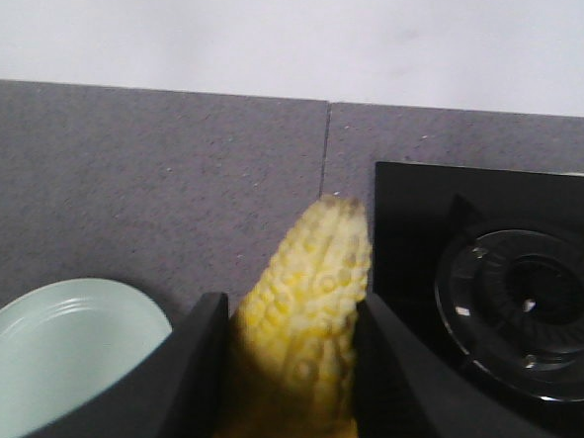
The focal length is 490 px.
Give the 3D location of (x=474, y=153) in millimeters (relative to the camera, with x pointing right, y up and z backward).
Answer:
(218, 78, -585)

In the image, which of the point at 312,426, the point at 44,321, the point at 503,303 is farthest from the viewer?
the point at 44,321

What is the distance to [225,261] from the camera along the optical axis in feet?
1.656

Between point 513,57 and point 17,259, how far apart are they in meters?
0.588

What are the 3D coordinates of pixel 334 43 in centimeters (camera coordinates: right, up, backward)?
(5.0, 20.8, -57.6)

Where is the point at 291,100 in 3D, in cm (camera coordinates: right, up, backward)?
(-0.1, 16.0, -65.2)

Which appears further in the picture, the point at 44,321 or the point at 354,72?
the point at 354,72

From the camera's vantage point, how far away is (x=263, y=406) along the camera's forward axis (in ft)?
0.331

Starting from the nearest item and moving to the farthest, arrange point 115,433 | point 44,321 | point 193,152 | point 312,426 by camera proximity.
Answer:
point 115,433, point 312,426, point 44,321, point 193,152

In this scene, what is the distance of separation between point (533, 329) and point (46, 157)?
22.04 inches

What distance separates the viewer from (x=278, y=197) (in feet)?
1.817

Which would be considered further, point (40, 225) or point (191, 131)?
point (191, 131)

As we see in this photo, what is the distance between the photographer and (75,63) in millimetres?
652

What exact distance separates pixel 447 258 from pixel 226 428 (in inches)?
16.38

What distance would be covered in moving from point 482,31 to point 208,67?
33.1cm

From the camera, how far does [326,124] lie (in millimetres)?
622

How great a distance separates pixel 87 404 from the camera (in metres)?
0.071

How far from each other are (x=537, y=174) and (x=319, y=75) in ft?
0.926

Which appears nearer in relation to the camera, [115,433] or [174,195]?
[115,433]

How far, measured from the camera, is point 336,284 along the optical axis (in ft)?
0.354

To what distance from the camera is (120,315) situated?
460mm

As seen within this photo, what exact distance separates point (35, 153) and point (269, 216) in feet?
1.010

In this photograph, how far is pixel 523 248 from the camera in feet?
1.518
